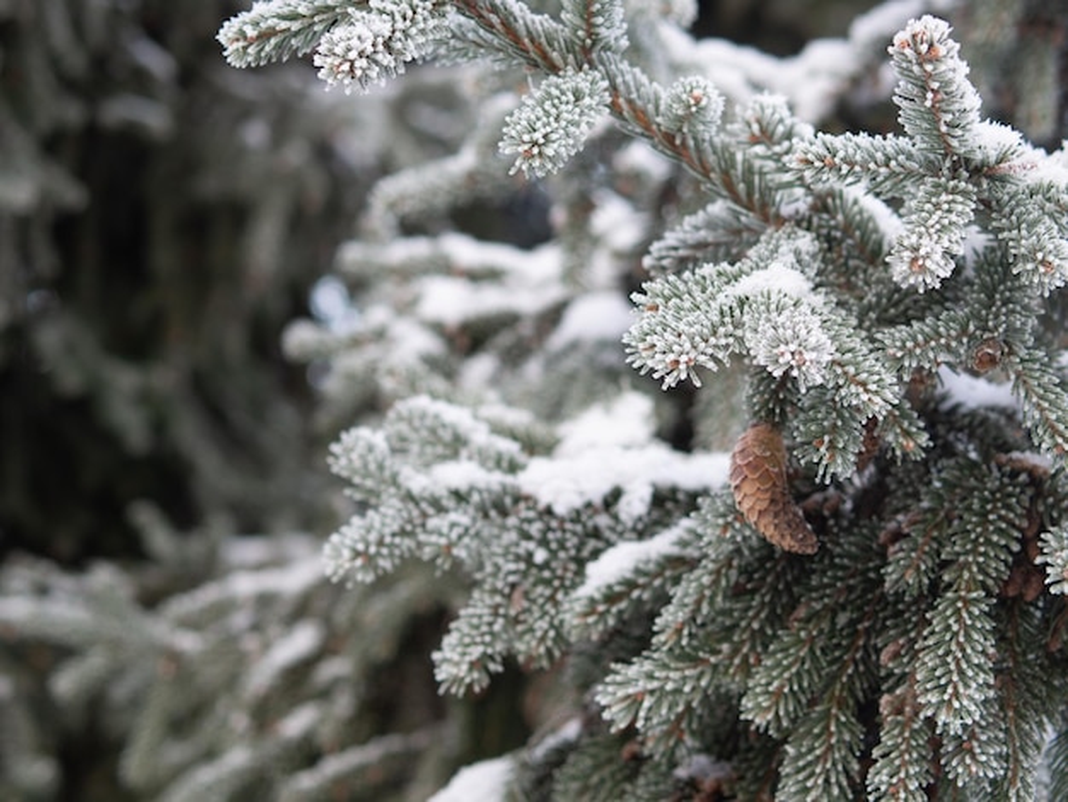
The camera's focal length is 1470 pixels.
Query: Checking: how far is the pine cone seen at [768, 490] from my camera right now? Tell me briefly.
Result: Roughly 77.9 cm.
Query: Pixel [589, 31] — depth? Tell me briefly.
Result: Approximately 83.4 cm.
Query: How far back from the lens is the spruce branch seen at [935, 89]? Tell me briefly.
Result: 74.5 cm or so.
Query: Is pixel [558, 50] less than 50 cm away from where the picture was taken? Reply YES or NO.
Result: NO
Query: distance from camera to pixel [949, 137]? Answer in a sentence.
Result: I'd say 76.3 cm.
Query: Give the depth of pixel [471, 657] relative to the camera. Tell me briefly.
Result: Looks like 87.5 cm.
